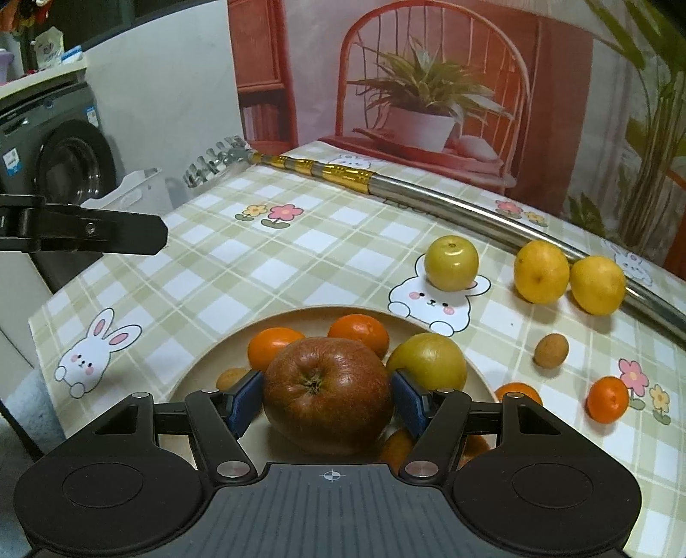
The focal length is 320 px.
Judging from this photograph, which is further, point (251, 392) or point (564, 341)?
point (564, 341)

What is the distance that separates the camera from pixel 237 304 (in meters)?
0.268

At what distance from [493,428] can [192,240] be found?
13.85 inches

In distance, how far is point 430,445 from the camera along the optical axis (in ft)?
0.214

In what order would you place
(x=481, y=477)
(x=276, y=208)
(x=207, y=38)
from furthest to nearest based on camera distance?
(x=207, y=38) → (x=276, y=208) → (x=481, y=477)

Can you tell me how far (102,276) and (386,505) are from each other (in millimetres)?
390

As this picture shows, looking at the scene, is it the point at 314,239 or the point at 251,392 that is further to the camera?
the point at 314,239

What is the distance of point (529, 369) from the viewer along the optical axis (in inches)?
8.11

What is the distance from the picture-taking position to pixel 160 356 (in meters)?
0.229

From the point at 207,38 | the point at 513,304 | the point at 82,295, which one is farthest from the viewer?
the point at 207,38

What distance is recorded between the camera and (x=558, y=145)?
449 millimetres

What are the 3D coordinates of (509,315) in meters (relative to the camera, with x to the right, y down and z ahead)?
(0.154, 0.013, 0.245)

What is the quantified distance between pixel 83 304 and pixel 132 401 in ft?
0.972

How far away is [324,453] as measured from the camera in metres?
0.127

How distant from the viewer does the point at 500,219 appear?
30.7 centimetres

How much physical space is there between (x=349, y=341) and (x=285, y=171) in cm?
40.8

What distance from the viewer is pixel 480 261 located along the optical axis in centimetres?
29.9

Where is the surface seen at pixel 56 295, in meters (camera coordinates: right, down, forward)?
(-0.341, -0.007, 0.292)

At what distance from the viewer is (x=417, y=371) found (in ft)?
0.538

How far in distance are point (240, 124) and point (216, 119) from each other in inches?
17.75

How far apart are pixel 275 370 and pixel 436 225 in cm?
28.0

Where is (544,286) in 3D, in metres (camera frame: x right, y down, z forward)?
(0.178, -0.012, 0.224)

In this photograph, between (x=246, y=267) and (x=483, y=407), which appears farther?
(x=246, y=267)
